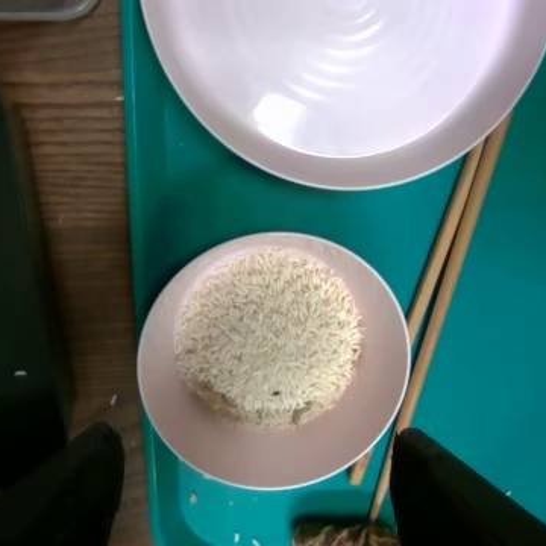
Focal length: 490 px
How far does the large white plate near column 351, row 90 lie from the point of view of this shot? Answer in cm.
23.4 cm
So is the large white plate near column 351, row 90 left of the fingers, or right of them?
Right
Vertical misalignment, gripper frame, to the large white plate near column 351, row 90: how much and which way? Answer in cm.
4.8 cm up
